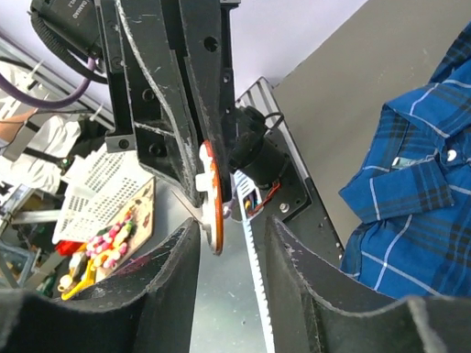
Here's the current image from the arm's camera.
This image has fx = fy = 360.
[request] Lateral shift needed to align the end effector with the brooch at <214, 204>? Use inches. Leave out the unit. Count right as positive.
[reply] -0.2
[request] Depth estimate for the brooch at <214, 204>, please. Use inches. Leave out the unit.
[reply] 5.2
